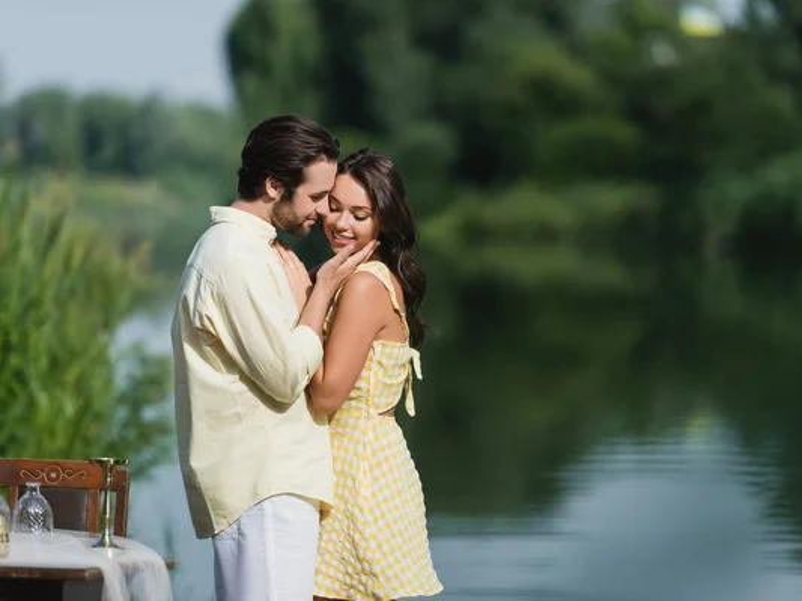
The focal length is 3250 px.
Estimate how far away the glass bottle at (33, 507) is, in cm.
592.3
